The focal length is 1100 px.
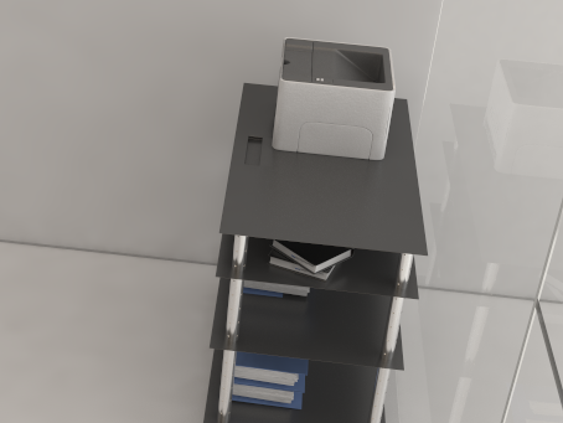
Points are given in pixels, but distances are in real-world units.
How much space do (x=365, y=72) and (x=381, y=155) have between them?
328mm

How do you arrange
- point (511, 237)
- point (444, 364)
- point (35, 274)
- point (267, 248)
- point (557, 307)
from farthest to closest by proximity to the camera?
point (35, 274) → point (267, 248) → point (444, 364) → point (511, 237) → point (557, 307)

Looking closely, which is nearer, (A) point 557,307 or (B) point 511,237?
(A) point 557,307

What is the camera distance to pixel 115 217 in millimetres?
4283

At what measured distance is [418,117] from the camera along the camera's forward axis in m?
4.01

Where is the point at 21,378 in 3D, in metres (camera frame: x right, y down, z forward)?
(-0.88, 0.57, 3.67)

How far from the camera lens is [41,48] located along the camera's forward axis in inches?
155

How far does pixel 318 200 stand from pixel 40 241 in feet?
5.20

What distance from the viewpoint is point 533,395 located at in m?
2.06

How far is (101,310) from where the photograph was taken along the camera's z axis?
4.04m

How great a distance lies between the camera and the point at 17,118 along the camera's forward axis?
4.07 meters

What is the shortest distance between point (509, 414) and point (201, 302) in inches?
81.4

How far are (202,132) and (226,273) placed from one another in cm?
110

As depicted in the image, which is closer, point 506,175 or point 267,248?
point 506,175

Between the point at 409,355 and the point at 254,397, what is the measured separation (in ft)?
1.75

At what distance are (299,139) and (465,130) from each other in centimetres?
57

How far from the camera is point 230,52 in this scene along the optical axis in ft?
12.8

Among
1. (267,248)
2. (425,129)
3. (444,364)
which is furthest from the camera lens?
(425,129)

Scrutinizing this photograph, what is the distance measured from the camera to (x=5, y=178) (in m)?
4.21

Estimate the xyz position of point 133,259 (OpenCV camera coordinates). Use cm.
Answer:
(-59, 19, 434)

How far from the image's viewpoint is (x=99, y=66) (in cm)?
395

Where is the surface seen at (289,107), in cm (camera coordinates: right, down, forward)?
(2, -32, 335)

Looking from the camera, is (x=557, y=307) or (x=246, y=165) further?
(x=246, y=165)
